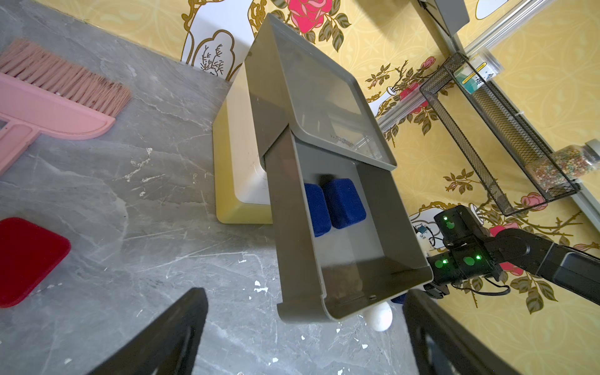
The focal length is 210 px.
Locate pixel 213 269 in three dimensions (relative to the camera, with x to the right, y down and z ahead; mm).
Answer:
(-125, 117, 296)

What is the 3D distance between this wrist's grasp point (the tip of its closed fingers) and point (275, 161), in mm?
149

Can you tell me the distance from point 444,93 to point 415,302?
2.852 feet

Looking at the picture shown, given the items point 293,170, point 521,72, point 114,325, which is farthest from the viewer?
point 521,72

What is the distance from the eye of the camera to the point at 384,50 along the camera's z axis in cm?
60.6

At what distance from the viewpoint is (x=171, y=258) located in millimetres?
272

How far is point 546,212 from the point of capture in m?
0.553

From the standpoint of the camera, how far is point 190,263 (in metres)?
0.282

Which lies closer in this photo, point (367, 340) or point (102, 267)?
point (102, 267)

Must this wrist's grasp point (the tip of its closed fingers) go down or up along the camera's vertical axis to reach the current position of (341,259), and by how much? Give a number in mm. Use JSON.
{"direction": "down", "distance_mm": 37}

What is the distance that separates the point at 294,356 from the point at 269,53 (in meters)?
0.394

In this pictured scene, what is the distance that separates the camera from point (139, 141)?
0.314m

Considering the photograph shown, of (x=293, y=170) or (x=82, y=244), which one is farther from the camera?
(x=82, y=244)

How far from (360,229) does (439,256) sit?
270mm

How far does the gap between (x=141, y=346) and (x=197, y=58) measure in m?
0.543

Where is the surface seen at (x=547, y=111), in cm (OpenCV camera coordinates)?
(66.9, -17.9, 56.8)

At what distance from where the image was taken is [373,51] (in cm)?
60.1

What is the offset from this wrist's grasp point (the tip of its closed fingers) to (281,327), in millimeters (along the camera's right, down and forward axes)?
(-32, 156, 220)

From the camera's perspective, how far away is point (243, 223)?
0.348m

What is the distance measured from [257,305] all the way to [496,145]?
0.771 m

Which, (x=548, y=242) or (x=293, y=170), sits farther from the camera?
(x=548, y=242)

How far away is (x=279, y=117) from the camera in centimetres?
22.2

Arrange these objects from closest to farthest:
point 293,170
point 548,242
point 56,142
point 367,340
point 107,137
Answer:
point 293,170 < point 56,142 < point 107,137 < point 548,242 < point 367,340

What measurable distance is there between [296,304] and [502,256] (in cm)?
40.5

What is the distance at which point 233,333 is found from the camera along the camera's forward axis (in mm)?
275

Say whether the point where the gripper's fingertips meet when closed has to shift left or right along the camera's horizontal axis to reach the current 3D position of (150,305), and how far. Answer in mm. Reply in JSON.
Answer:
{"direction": "left", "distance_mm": 173}

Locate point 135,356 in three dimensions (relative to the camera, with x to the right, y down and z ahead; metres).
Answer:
(-0.052, 0.051, 0.065)
